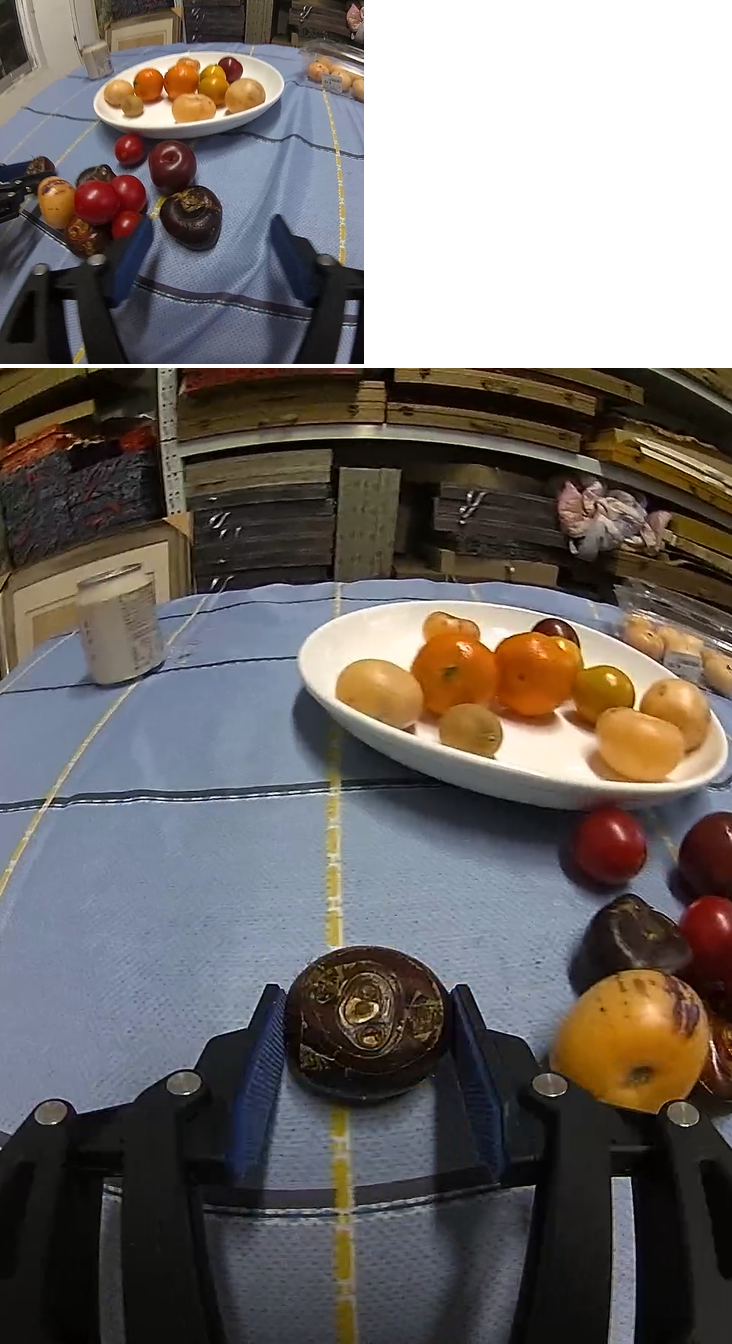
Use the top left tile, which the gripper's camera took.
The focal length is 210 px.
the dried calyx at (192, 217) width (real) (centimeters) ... 4
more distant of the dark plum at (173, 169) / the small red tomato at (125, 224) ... dark plum
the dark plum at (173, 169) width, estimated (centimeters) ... 4
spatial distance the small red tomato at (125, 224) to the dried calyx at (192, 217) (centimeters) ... 4
